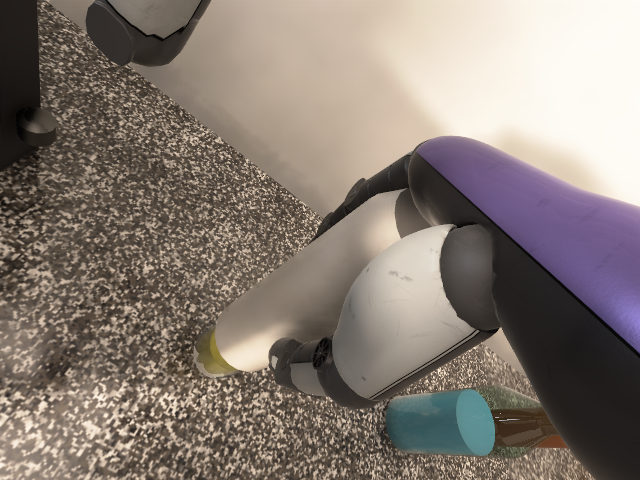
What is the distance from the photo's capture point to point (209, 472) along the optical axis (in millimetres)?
428

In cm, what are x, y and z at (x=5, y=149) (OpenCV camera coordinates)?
(-37.0, -10.7, 41.3)

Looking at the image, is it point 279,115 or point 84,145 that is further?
point 279,115

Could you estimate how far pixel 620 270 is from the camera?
0.081 meters

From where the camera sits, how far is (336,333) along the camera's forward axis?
0.167m

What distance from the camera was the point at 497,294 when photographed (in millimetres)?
108

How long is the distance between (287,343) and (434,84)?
19.34 inches

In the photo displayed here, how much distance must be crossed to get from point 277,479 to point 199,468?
0.108m

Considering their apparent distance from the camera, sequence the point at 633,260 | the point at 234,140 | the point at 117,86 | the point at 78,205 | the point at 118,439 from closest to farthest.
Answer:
the point at 633,260 < the point at 118,439 < the point at 78,205 < the point at 117,86 < the point at 234,140

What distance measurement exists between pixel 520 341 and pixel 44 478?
18.25 inches

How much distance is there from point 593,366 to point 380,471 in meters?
0.590

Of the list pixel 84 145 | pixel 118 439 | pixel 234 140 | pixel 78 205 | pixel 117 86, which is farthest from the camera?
pixel 234 140

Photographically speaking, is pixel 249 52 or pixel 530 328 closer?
pixel 530 328

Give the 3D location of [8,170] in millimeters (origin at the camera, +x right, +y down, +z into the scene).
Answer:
(-390, -87, 440)

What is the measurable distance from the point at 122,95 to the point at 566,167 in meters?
0.739

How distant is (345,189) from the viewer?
2.512ft

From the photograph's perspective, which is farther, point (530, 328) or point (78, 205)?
point (78, 205)

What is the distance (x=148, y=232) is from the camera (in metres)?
0.506

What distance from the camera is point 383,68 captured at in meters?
0.561

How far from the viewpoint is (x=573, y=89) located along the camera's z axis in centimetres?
49.8

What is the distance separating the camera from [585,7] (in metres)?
0.433

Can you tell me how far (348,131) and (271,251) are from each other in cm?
26.8

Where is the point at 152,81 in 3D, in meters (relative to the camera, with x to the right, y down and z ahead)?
(-0.347, -0.328, 0.727)
